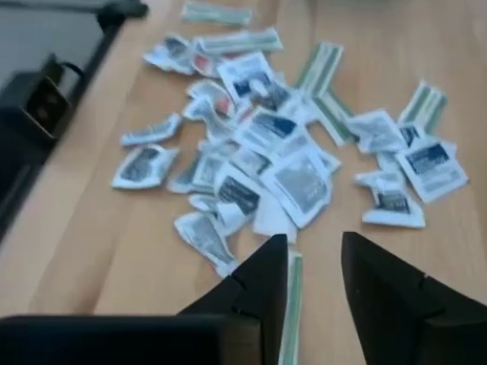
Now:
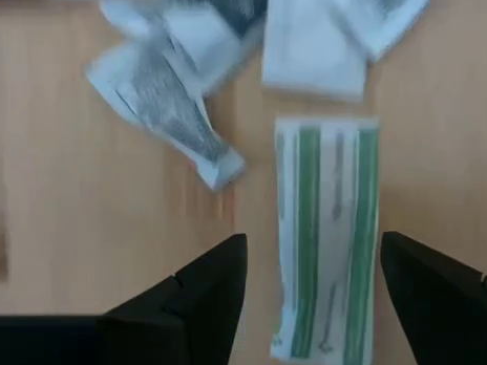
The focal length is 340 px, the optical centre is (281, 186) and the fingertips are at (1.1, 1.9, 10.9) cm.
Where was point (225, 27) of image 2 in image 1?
[240, 210]
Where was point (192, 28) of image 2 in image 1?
[226, 209]
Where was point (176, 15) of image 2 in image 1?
[221, 204]
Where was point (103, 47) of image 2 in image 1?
[184, 213]
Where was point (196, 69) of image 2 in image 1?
[225, 225]
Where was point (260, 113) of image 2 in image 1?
[250, 245]
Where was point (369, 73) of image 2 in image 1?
[299, 233]
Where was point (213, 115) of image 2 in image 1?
[229, 244]
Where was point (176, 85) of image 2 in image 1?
[213, 231]
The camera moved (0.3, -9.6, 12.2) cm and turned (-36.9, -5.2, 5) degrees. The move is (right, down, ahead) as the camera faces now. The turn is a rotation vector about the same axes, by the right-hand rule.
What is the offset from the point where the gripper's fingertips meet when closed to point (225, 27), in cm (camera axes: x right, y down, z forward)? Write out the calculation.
Match in image 1: (240, 210)
Lens distortion: small
Without the rotation = (240, 210) rotated by (36.9, 5.2, -5) degrees = (259, -30)
Parallax in y = -30 - 27 = -57 px
Pixels from centre = -30 - 186 = -216 px
Depth = (focal length * move down - pixels from centre * move ahead) / parallax = (340 * (-9.6) - (-216) * 12.2) / (-57) = (-3264 - (-2635.2)) / (-57) = -628.8 / (-57) = 11.0 cm
Right of the camera = (x - centre x) * depth / focal length = (225 - 281) * 11.0 / 340 = -1.8 cm
Down from the camera = (y - centre y) * depth / focal length = (27 - 186) * 11.0 / 340 = -5.1 cm
Offset = (right, down, depth) - fingertips = (-1.8, -5.1, 11.0) - (1.1, 1.9, 10.9) = (-2.9, -7.0, 0.1) cm
Would closing now pinch that exact spot? no
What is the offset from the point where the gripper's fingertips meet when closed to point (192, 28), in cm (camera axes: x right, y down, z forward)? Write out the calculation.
Match in image 1: (226, 209)
Lens distortion: small
Without the rotation = (226, 209) rotated by (36.9, 5.2, -5) degrees = (243, -29)
Parallax in y = -29 - 28 = -57 px
Pixels from centre = -29 - 186 = -215 px
Depth = (focal length * move down - pixels from centre * move ahead) / parallax = (340 * (-9.6) - (-215) * 12.2) / (-57) = (-3264 - (-2623)) / (-57) = -641 / (-57) = 11.2 cm
Right of the camera = (x - centre x) * depth / focal length = (192 - 281) * 11.2 / 340 = -2.9 cm
Down from the camera = (y - centre y) * depth / focal length = (28 - 186) * 11.2 / 340 = -5.2 cm
Offset = (right, down, depth) - fingertips = (-2.9, -5.2, 11.2) - (1.1, 1.9, 10.9) = (-4.0, -7.1, 0.3) cm
Would closing now pinch that exact spot? no
